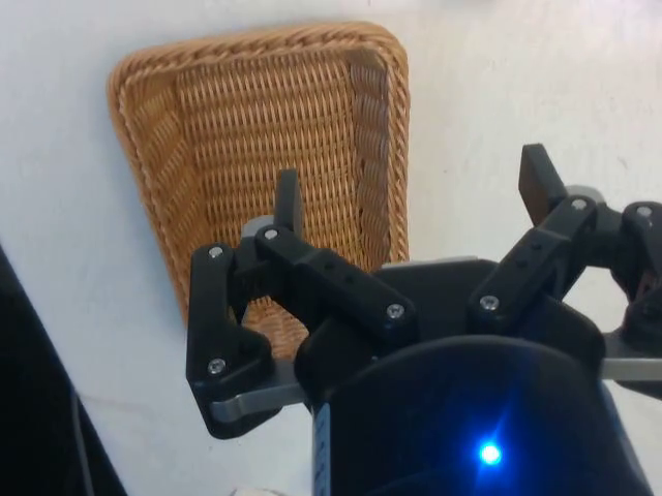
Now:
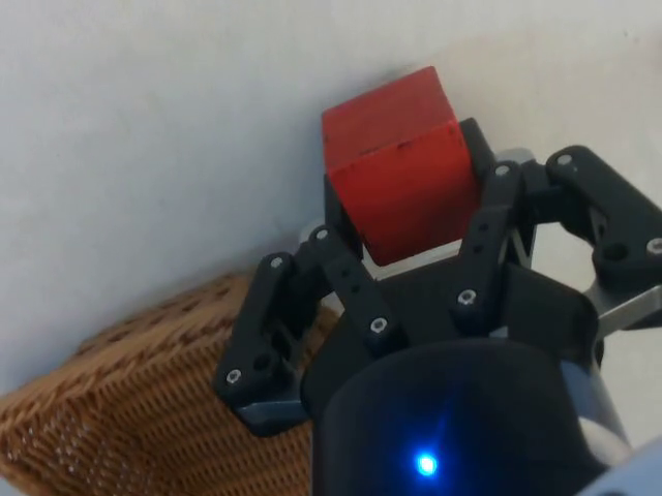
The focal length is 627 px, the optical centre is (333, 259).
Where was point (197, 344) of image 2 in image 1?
[310, 48]
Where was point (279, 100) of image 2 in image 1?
out of view
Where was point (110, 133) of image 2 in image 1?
out of view
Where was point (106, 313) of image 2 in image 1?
[213, 34]
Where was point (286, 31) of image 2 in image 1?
out of view
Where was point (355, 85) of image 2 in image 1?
out of view
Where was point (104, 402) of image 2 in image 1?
[185, 109]
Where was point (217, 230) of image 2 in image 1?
out of view
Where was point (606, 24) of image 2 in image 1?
out of view
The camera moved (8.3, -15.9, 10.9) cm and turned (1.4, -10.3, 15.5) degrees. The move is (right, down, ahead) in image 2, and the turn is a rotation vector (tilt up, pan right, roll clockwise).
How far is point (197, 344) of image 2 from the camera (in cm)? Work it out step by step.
Match in image 1: (310, 48)
Lens distortion: small
With the camera's turn undone = (310, 48) rotated by (-1.4, 10.3, -15.5) degrees = (368, 63)
Shift in y = 63 - 344 = -281 px
Pixels from centre = 63 - 259 = -196 px
Depth = (focal length * move down - pixels from centre * move ahead) / shift = (627 * (-15.9) - (-196) * 10.9) / (-281) = (-9969.3 - (-2136.4)) / (-281) = -7832.9 / (-281) = 27.9 cm
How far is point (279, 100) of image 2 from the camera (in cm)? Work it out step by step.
Match in image 1: out of view, so can't triangulate
Depth by eye ~ 28.3 cm
